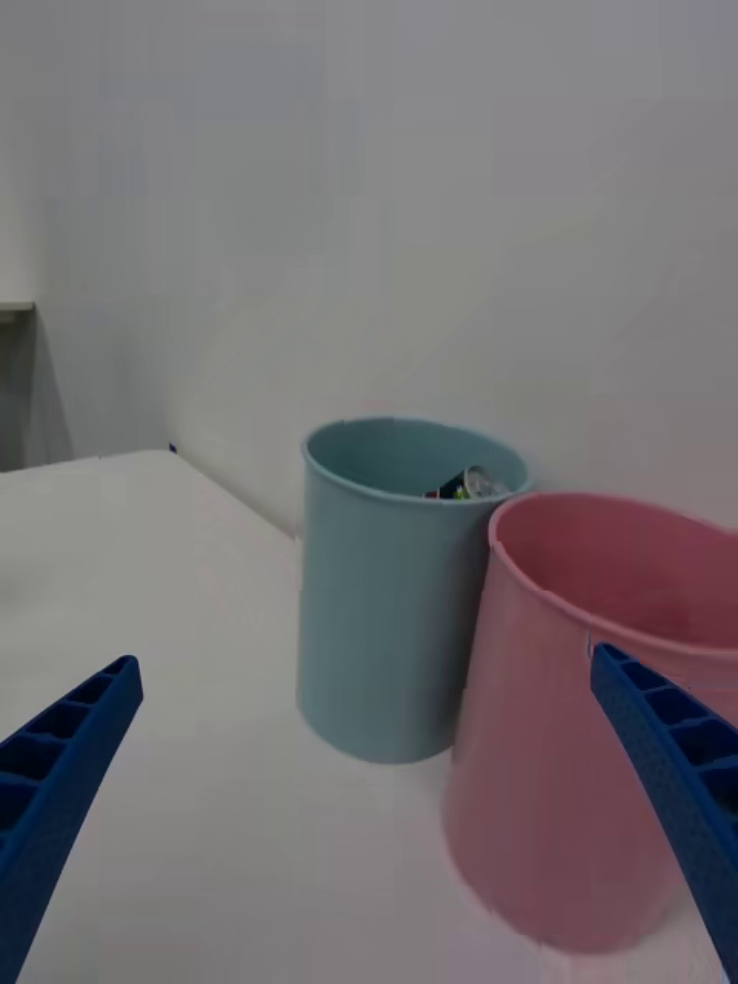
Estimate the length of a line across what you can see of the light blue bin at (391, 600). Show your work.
Actual size ≈ 26.6 cm
Edges: (409, 759), (416, 419)
Size in pixels = sqrt((416 - 409)^2 + (759 - 419)^2) = 340 px
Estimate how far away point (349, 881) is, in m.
0.364
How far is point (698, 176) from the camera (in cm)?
35.0
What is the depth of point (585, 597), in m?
0.404
